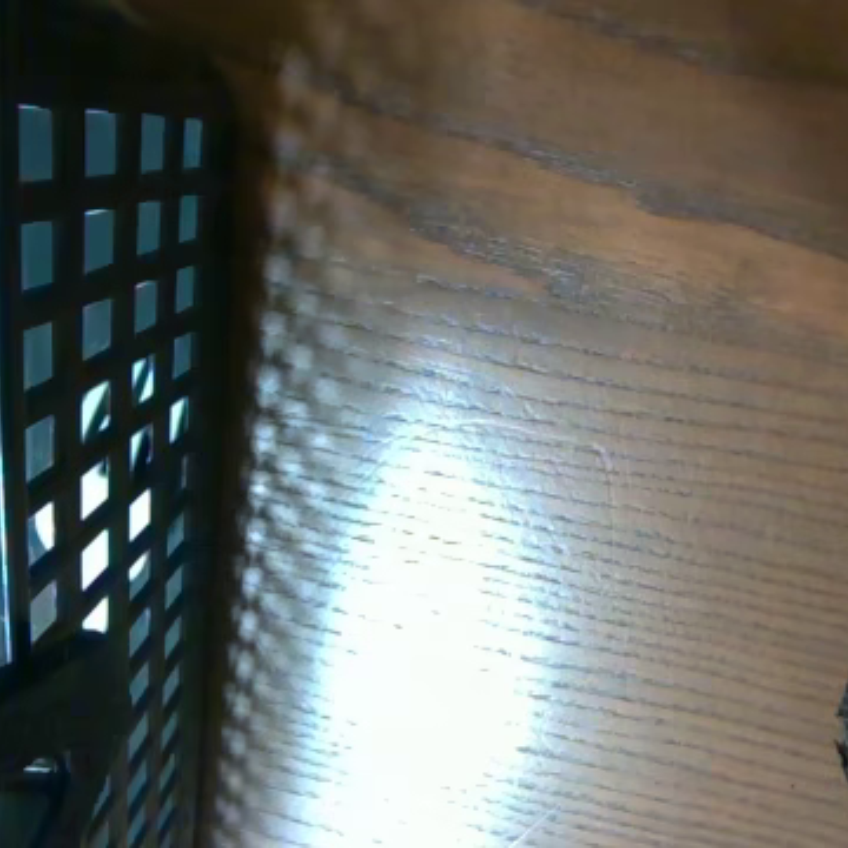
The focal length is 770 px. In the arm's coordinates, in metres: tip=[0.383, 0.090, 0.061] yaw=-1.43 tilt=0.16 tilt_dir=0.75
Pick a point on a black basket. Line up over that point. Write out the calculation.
Black basket: at (64, 114)
Going straight down, the gripper lands at: (510, 485)
Gap right in the picture: about -0.057 m
Gap up in the picture: about 0.071 m
Picture right, in the arm's axes = (cos(yaw), sin(yaw)) = (cos(-1.43), sin(-1.43)) = (0.140, -0.990)
Picture up, in the arm's axes = (-sin(yaw), cos(yaw)) = (0.990, 0.140)
Move = gap right * picture right + gap up * picture up = -0.057 * (0.140, -0.990) + 0.071 * (0.990, 0.140) = (0.062, 0.066) m
New position = tip + move = (0.383, 0.090) + (0.062, 0.066) = (0.445, 0.156) m
Length of the move = sqrt(0.062^2 + 0.066^2) = 0.091 m
Lined up to begin with (within 0.02 m)? 0.091 >= 0.02, so no
